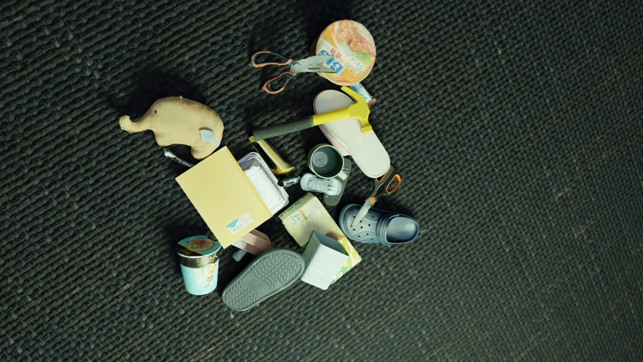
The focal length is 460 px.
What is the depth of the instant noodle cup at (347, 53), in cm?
113.1
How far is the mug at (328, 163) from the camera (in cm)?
117.9
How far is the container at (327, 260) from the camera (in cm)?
118.3
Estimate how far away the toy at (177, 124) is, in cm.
106.4
